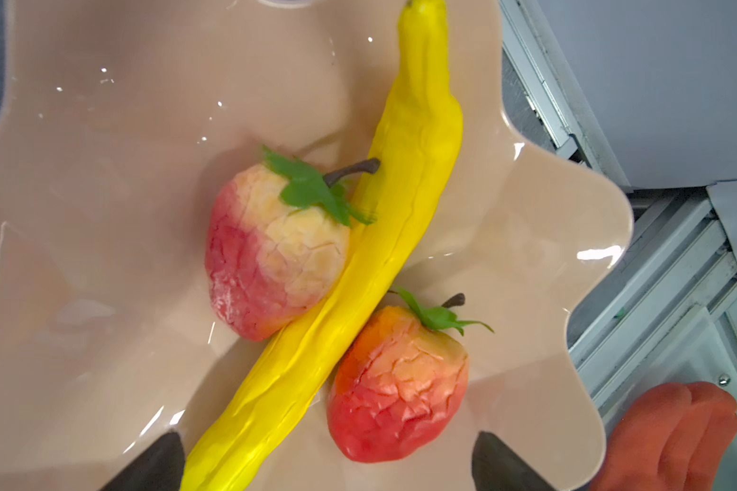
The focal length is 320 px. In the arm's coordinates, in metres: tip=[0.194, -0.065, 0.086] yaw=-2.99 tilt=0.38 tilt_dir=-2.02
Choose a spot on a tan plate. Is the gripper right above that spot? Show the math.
Tan plate: pixel (64, 192)
Where the gripper would land: (304, 385)
Offset right in the image ≈ -0.079 m
Offset up in the image ≈ 0.072 m
Image right, in the arm's axes = (cos(yaw), sin(yaw)) = (cos(-2.99), sin(-2.99)) = (-0.989, -0.151)
Image up, in the arm's axes = (-sin(yaw), cos(yaw)) = (0.151, -0.989)
Move = offset right × image right + offset up × image up = -0.079 × (-0.989, -0.151) + 0.072 × (0.151, -0.989) = (0.089, -0.059) m
New position = tip + move = (0.194, -0.065) + (0.089, -0.059) = (0.283, -0.124) m
Distance to move = √(0.089² + (-0.059)²) = 0.107 m
Lined up (within 0.02 m)? 0.107 ≥ 0.02, so no
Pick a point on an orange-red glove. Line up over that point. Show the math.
Orange-red glove: pixel (664, 463)
Where the gripper would land: (304, 385)
Offset right in the image ≈ 0.257 m
Offset up in the image ≈ -0.092 m
Image right, in the arm's axes = (cos(yaw), sin(yaw)) = (cos(-2.99), sin(-2.99)) = (-0.989, -0.151)
Image up, in the arm's axes = (-sin(yaw), cos(yaw)) = (0.151, -0.989)
Move = offset right × image right + offset up × image up = 0.257 × (-0.989, -0.151) + (-0.092) × (0.151, -0.989) = (-0.268, 0.052) m
New position = tip + move = (0.194, -0.065) + (-0.268, 0.052) = (-0.074, -0.013) m
Distance to move = √((-0.268)² + 0.052²) = 0.273 m
Lined up to begin with (within 0.02 m)? 0.273 ≥ 0.02, so no
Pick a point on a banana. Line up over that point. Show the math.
Banana: pixel (359, 271)
Where the gripper would land: (304, 385)
Offset right in the image ≈ 0.021 m
Offset up in the image ≈ 0.045 m
Image right, in the arm's axes = (cos(yaw), sin(yaw)) = (cos(-2.99), sin(-2.99)) = (-0.989, -0.151)
Image up, in the arm's axes = (-sin(yaw), cos(yaw)) = (0.151, -0.989)
Move = offset right × image right + offset up × image up = 0.021 × (-0.989, -0.151) + 0.045 × (0.151, -0.989) = (-0.014, -0.048) m
New position = tip + move = (0.194, -0.065) + (-0.014, -0.048) = (0.180, -0.113) m
Distance to move = √((-0.014)² + (-0.048)²) = 0.050 m
Lined up to begin with (within 0.02 m)? 0.050 ≥ 0.02, so no
